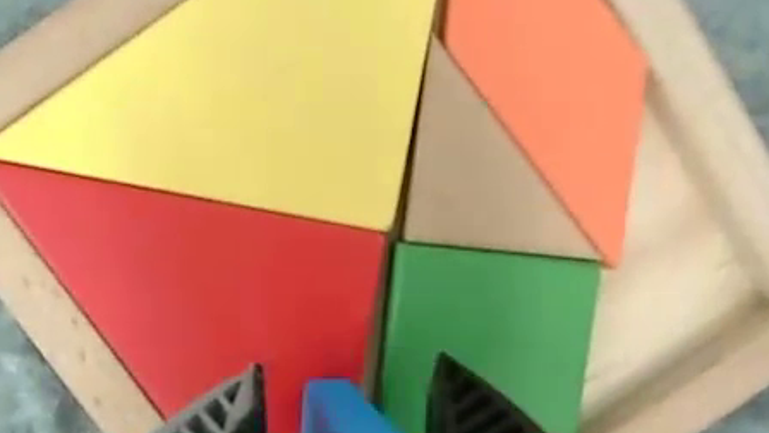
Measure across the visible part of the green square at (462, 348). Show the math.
Real size ~ 3.6 cm
Opposite edges: (384, 341), (586, 360)
Size in the image = sqrt((586 - 384)**2 + (360 - 341)**2) = 203 px
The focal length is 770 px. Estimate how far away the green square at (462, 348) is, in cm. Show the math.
Depth = focal length * real size / size in the image = 770 * 3.6 / 203 = 13.7 cm
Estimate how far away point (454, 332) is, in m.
0.135
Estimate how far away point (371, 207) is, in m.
0.132
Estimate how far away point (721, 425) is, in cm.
14.8
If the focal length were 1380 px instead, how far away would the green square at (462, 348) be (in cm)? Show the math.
Depth = focal length * real size / size in the image = 1380 * 3.6 / 203 = 24.5 cm
